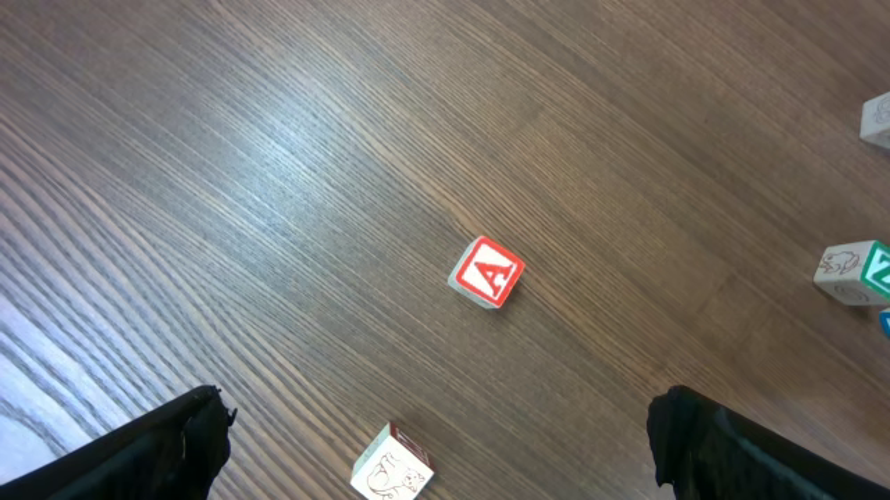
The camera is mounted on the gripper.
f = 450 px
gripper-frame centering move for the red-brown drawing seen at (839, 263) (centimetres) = right 25.3, down 6.1
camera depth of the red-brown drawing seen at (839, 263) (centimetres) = 28.7
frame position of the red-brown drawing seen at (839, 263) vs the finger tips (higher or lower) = higher
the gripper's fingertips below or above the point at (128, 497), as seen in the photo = above
